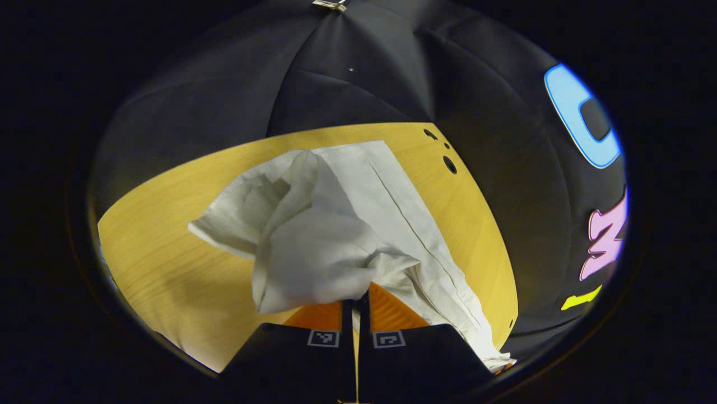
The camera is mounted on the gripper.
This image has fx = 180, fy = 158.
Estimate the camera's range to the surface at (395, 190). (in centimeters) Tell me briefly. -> The surface at (395, 190) sits about 20.9 cm away.
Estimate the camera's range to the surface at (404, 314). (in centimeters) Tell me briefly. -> The surface at (404, 314) sits about 7.9 cm away.
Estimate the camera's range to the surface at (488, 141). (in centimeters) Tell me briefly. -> The surface at (488, 141) sits about 34.1 cm away.
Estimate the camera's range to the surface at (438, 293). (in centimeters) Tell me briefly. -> The surface at (438, 293) sits about 16.1 cm away.
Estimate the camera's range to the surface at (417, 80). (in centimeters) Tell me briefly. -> The surface at (417, 80) sits about 34.8 cm away.
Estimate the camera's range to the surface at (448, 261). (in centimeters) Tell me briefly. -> The surface at (448, 261) sits about 19.7 cm away.
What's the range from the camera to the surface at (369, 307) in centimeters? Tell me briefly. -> Somewhere near 8.9 cm.
